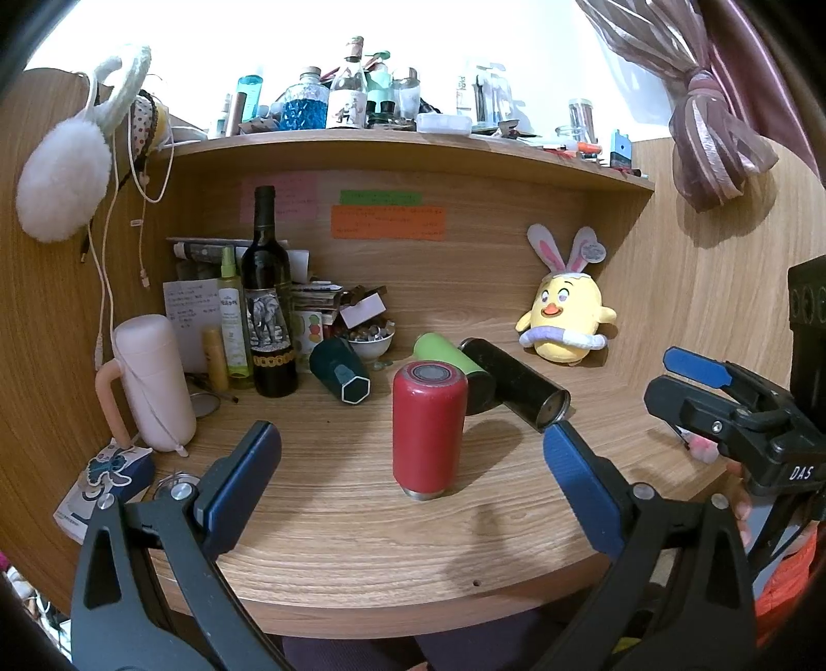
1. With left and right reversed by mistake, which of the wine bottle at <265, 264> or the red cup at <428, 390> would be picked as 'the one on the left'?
The red cup.
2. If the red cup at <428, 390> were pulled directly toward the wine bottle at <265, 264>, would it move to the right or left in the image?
Left.
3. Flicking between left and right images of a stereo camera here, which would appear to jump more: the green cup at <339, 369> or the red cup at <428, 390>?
The red cup.
